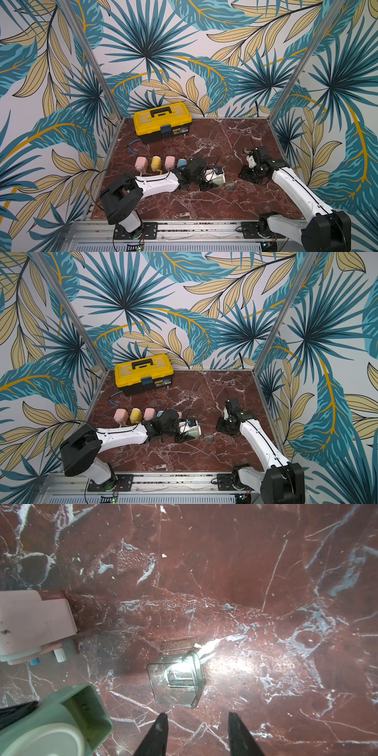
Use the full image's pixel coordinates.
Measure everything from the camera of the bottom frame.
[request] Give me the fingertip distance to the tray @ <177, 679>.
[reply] 0.113 m
